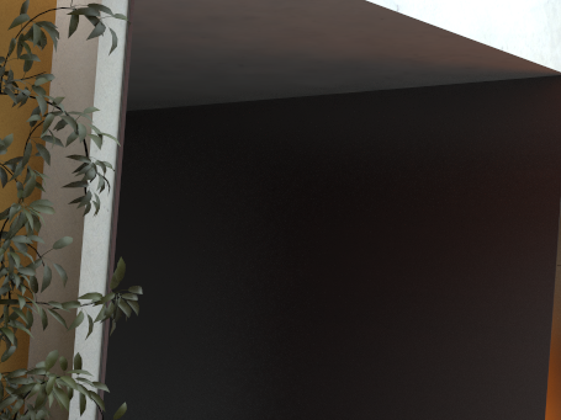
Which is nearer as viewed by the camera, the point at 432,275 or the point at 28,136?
the point at 28,136

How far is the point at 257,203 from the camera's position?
7408 millimetres

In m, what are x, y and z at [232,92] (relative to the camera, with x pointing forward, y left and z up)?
(7.26, 0.32, 0.77)

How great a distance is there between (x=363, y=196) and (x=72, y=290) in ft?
11.4

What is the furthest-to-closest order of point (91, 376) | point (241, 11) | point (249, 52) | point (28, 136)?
point (249, 52)
point (241, 11)
point (91, 376)
point (28, 136)

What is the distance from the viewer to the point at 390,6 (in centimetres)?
486

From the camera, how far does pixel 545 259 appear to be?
237 inches

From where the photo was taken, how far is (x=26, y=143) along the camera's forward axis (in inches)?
132

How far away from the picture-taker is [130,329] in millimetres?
8123

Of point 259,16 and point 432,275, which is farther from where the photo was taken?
point 432,275

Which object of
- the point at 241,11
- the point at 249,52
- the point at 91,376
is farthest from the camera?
the point at 249,52

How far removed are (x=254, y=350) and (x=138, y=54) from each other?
2230 millimetres

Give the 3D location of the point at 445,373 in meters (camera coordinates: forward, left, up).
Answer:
(6.34, -0.93, -0.93)

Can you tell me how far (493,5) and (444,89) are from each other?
1.09m

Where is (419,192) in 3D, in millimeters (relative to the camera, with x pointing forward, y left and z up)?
(6579, -807, 98)

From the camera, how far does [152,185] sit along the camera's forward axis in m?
8.11

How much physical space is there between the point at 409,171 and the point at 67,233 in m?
3.36

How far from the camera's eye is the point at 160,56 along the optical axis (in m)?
6.16

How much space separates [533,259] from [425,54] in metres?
1.26

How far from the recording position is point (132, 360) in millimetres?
8067

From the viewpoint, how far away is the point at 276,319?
23.6 ft

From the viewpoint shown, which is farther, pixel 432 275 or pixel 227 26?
pixel 432 275

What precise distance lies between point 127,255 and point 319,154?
75.8 inches
